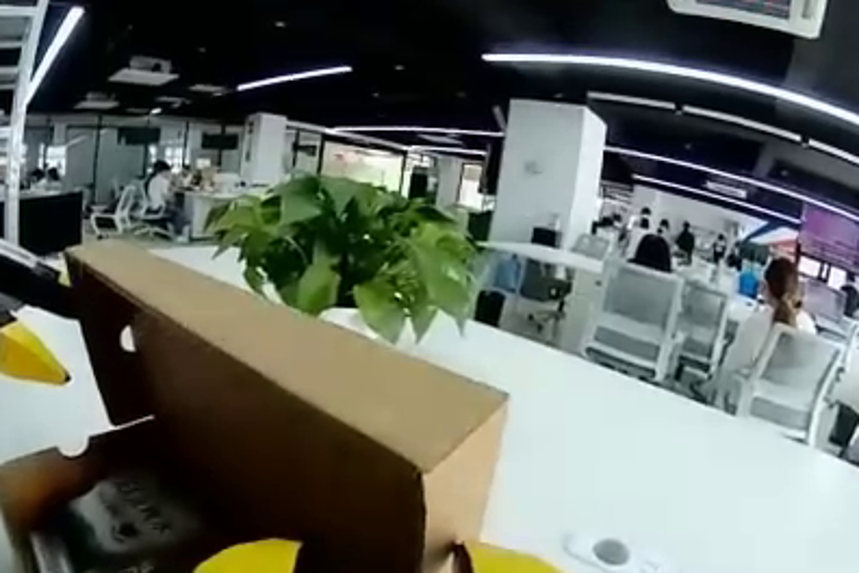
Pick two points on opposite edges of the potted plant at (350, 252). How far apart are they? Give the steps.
True size ≈ 37.2 cm
Edge pixels: (220, 208), (475, 294)
Size in pixels = √((475 − 220)² + (294 − 208)²) = 269 px
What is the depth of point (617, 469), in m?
0.520
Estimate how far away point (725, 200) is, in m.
4.996
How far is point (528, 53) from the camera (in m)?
3.487
